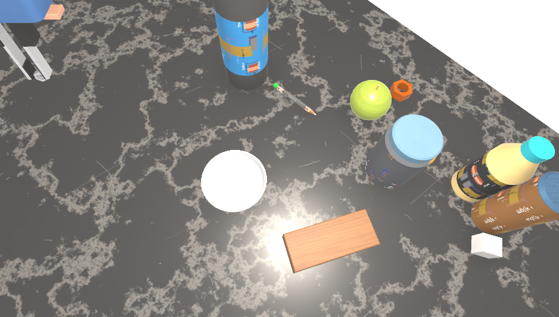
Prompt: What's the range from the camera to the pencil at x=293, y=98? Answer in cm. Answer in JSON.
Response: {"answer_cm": 52.9}

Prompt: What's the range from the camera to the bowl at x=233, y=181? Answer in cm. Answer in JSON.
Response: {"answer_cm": 47.0}

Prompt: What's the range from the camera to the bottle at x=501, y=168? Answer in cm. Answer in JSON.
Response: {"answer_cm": 38.9}

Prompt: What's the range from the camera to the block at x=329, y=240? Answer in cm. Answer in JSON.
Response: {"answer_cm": 41.7}

